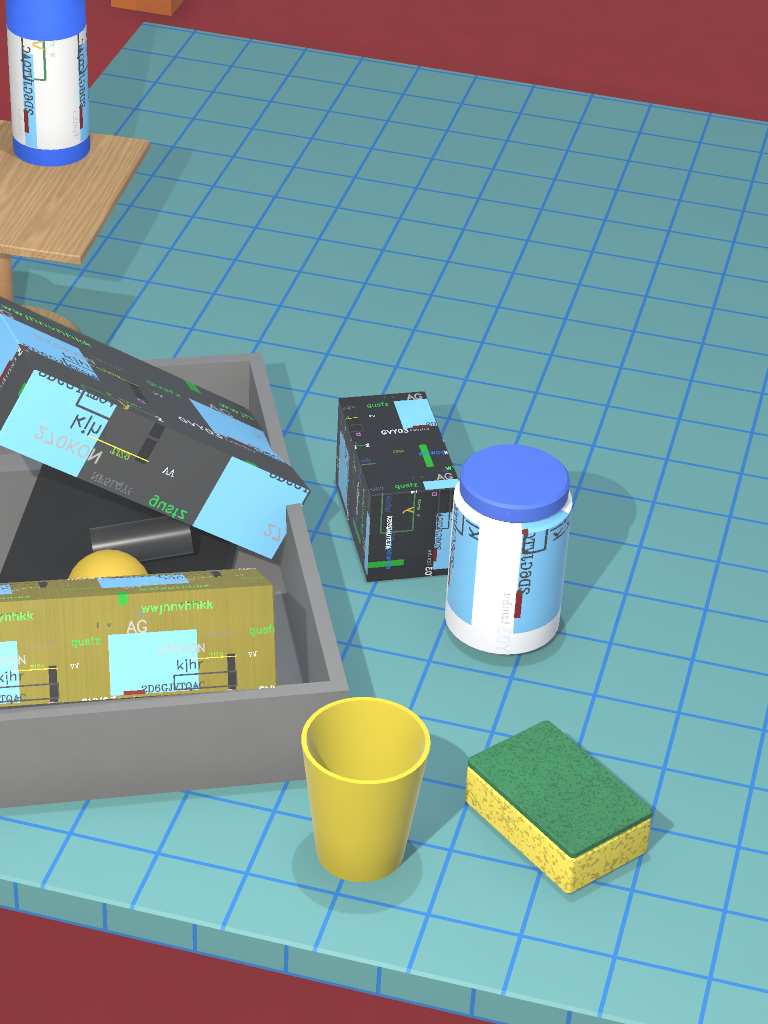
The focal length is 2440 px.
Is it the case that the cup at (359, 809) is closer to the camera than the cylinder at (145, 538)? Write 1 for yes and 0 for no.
1
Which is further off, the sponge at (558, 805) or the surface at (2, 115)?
surface at (2, 115)
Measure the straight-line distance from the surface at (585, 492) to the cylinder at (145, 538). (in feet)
1.2
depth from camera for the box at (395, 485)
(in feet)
5.7
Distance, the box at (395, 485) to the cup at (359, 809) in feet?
1.1
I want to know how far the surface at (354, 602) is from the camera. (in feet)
5.8
